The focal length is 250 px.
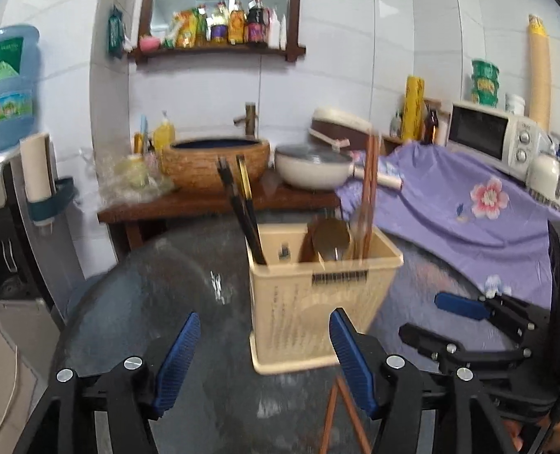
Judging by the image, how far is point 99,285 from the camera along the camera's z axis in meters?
0.357

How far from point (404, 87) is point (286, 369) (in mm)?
1511

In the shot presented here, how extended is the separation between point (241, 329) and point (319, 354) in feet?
0.374

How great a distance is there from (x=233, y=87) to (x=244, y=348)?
105.6cm

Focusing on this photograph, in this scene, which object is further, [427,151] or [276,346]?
[427,151]

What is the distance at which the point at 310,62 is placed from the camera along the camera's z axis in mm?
1013

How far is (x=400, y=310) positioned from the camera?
0.368 metres

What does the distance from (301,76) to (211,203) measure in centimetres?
77.9

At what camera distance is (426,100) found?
3.321 ft

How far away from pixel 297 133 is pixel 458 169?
74.7cm

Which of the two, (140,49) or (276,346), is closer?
(276,346)

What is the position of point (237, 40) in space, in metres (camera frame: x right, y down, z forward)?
(-0.161, -0.772, 0.824)

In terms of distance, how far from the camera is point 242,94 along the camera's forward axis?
1015 millimetres

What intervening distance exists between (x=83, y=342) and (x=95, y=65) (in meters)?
0.781

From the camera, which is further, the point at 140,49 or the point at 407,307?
the point at 140,49

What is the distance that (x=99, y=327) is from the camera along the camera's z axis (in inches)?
11.04

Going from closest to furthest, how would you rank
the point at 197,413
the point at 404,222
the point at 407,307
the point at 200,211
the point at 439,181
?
the point at 197,413
the point at 407,307
the point at 200,211
the point at 404,222
the point at 439,181

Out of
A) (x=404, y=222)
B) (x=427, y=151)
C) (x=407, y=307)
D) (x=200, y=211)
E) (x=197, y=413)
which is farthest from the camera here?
(x=427, y=151)

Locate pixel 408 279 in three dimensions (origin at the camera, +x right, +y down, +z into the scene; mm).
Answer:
(256, 99, 448)

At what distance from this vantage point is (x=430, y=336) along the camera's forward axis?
141mm

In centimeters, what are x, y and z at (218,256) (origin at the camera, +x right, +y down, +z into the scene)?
(-11.9, 5.6, 47.8)

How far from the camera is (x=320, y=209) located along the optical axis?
0.861m

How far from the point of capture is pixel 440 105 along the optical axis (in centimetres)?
97.1
